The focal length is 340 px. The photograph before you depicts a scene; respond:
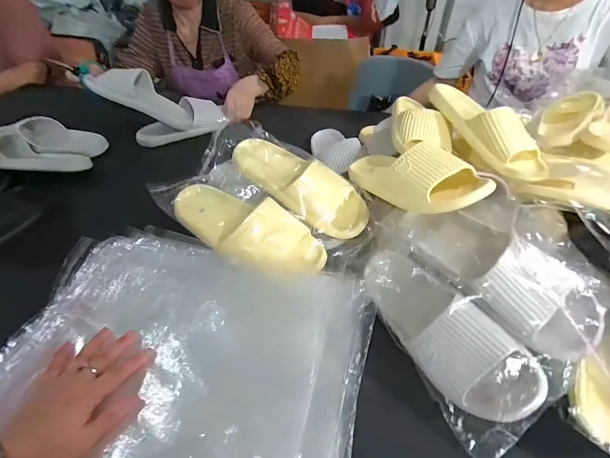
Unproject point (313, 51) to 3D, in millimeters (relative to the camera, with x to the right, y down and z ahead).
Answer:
(55, -1086, 2071)

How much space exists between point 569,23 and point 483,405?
100.1 centimetres

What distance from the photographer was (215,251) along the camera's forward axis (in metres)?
0.514

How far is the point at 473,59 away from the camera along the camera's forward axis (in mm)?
1032

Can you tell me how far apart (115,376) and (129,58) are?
3.510 feet

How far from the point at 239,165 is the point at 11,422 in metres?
0.436

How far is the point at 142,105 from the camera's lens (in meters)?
0.830

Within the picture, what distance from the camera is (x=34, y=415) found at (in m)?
0.362

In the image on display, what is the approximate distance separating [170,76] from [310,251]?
985 mm

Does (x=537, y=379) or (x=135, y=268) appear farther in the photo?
(x=135, y=268)

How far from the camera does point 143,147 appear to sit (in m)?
0.868

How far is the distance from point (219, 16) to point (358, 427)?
45.03 inches

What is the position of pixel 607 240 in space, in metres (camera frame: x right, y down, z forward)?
(0.346, 0.014, 0.387)

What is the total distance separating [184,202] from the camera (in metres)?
0.558

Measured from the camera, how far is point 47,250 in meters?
0.682

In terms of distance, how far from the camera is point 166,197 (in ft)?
1.886

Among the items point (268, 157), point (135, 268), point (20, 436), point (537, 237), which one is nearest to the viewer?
point (20, 436)

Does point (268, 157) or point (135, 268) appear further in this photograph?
point (268, 157)

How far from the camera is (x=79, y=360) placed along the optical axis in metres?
0.407

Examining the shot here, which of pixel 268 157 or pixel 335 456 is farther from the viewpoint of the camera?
pixel 268 157

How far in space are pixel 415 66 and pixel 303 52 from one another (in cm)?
81.1

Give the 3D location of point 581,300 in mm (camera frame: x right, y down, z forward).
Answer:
(302, 78, 370)

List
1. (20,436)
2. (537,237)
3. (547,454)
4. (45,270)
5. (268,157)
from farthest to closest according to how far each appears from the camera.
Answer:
(45,270) > (268,157) > (537,237) > (547,454) > (20,436)
